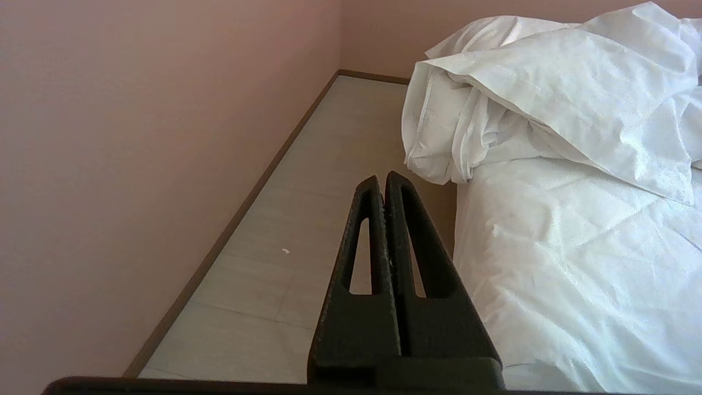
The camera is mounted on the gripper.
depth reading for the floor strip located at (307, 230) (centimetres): 129
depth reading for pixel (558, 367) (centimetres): 40
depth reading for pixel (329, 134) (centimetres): 182
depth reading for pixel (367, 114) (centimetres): 202
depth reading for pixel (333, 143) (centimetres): 176
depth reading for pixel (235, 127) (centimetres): 116
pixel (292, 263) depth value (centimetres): 117
